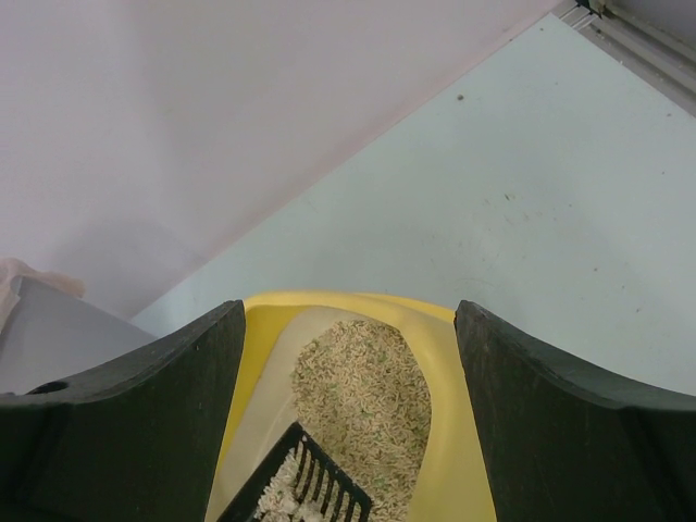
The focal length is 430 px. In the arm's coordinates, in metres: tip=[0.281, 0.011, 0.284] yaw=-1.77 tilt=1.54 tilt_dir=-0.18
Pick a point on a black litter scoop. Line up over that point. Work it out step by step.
Black litter scoop: pixel (322, 484)
Going straight down, the gripper lands at: (562, 456)
Error right in the image ≈ -0.136 m
Error up in the image ≈ -0.021 m
Image right, in the arm's axes = (cos(yaw), sin(yaw)) = (cos(-1.77), sin(-1.77)) = (-0.198, -0.980)
Image up, in the arm's axes = (-sin(yaw), cos(yaw)) = (0.980, -0.198)
Move = error right × image right + error up × image up = -0.136 × (-0.198, -0.980) + (-0.021) × (0.980, -0.198) = (0.006, 0.137) m
Goal = tip + move = (0.281, 0.011) + (0.006, 0.137) = (0.287, 0.148) m
Length of the move = √(0.006² + 0.137²) = 0.137 m
Lined up to begin with (within 0.02 m)? 0.137 ≥ 0.02, so no
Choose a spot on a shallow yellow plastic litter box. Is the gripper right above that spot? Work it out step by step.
Shallow yellow plastic litter box: pixel (284, 320)
Going straight down, the gripper lands at: (562, 456)
Error right in the image ≈ -0.194 m
Error up in the image ≈ 0.131 m
Image right, in the arm's axes = (cos(yaw), sin(yaw)) = (cos(-1.77), sin(-1.77)) = (-0.198, -0.980)
Image up, in the arm's axes = (-sin(yaw), cos(yaw)) = (0.980, -0.198)
Move = error right × image right + error up × image up = -0.194 × (-0.198, -0.980) + 0.131 × (0.980, -0.198) = (0.167, 0.164) m
Goal = tip + move = (0.281, 0.011) + (0.167, 0.164) = (0.448, 0.175) m
Length of the move = √(0.167² + 0.164²) = 0.234 m
Lined up (within 0.02 m)? 0.234 ≥ 0.02, so no
